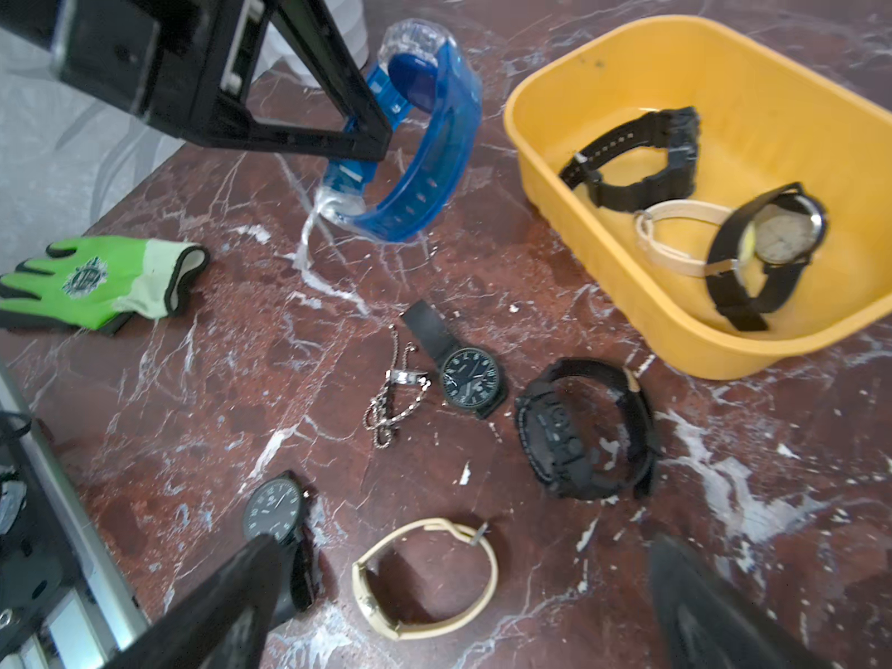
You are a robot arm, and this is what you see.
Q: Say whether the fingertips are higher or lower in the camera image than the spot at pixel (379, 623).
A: Higher
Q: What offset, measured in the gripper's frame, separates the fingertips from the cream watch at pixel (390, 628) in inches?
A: 1.4 inches left, 4.5 inches down and 1.7 inches forward
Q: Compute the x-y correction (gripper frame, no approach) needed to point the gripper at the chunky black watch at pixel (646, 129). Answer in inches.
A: 5.5 inches right and 3.6 inches up
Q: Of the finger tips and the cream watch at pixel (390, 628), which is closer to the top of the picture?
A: The finger tips
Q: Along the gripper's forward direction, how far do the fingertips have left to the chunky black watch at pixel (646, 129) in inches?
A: Approx. 10.5 inches
